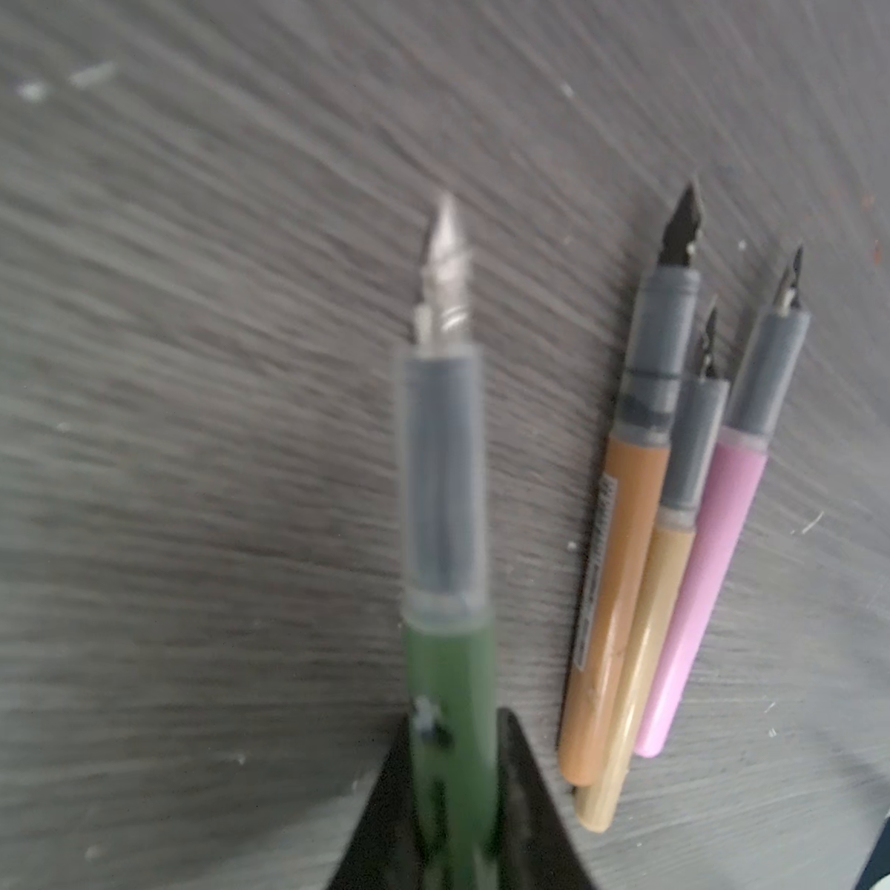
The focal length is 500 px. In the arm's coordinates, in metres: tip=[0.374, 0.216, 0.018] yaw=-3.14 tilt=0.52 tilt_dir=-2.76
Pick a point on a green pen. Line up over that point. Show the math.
Green pen: at (448, 851)
Spot straight below the gripper: (444, 709)
Error right in the image ~ -0.013 m
Error up in the image ~ 0.005 m, after correcting for the viewing angle (in raw pixels, the point is below the landing spot)
Image right, in the arm's axes = (cos(yaw), sin(yaw)) = (cos(-3.14), sin(-3.14)) = (-1.000, -0.002)
Image up, in the arm's axes = (-sin(yaw), cos(yaw)) = (0.002, -1.000)
Move = error right * image right + error up * image up = -0.013 * (-1.000, -0.002) + 0.005 * (0.002, -1.000) = (0.013, -0.005) m
Goal = tip + move = (0.374, 0.216) + (0.013, -0.005) = (0.387, 0.211) m
Distance to move = sqrt(0.013**2 + (-0.005)**2) = 0.014 m
Lined up before the move (within 0.02 m)? 0.014 < 0.02, so yes
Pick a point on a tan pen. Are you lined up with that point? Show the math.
Tan pen: at (666, 304)
Spot straight below the gripper: (444, 709)
Error right in the image ~ 0.040 m
Error up in the image ~ 0.073 m
Image right, in the arm's axes = (cos(yaw), sin(yaw)) = (cos(-3.14), sin(-3.14)) = (-1.000, -0.002)
Image up, in the arm's axes = (-sin(yaw), cos(yaw)) = (0.002, -1.000)
Move = error right * image right + error up * image up = 0.040 * (-1.000, -0.002) + 0.073 * (0.002, -1.000) = (-0.040, -0.073) m
Goal = tip + move = (0.374, 0.216) + (-0.040, -0.073) = (0.334, 0.143) m
Distance to move = sqrt((-0.040)**2 + (-0.073)**2) = 0.083 m
Lined up (within 0.02 m)? 0.083 >= 0.02, so no
